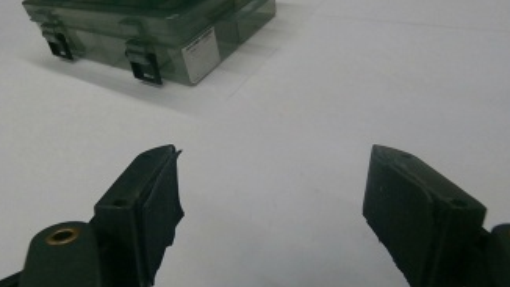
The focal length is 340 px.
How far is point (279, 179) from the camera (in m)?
0.177
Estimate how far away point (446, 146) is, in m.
0.175
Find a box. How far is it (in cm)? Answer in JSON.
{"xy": [157, 21], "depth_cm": 21.7}
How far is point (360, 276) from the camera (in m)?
0.137
